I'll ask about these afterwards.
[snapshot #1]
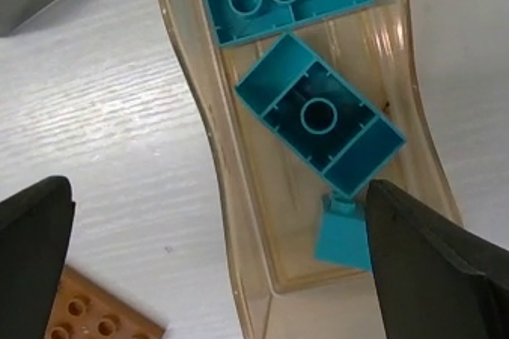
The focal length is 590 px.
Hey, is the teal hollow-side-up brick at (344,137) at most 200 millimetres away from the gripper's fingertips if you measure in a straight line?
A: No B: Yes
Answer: B: Yes
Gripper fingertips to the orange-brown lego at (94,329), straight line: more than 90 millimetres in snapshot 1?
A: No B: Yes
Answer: B: Yes
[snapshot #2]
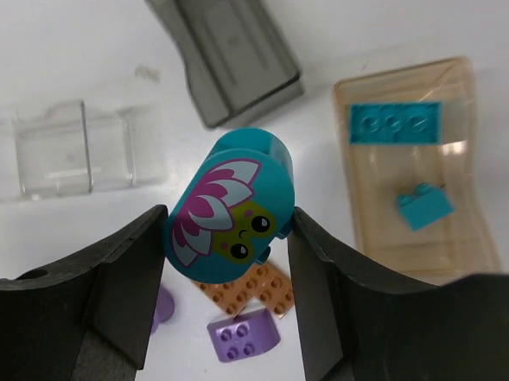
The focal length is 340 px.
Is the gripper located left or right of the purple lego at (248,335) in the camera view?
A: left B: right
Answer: A: left
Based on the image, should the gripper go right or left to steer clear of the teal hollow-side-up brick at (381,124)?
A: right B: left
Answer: B: left
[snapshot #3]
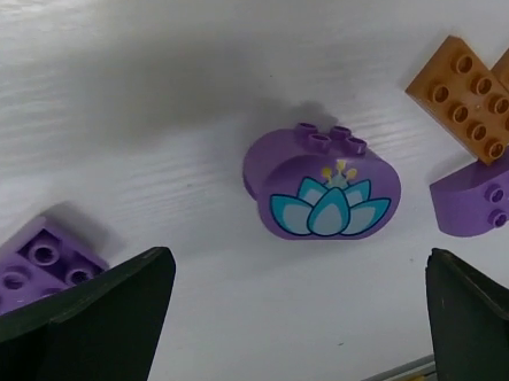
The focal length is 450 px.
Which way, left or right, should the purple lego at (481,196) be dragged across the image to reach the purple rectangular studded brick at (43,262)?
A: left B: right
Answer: A: left
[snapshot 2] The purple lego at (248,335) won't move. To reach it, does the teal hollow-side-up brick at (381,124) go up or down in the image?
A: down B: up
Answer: A: down
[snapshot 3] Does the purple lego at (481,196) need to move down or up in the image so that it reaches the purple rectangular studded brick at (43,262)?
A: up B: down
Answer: B: down
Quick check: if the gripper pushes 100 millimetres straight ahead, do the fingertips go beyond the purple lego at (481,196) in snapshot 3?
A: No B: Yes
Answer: B: Yes
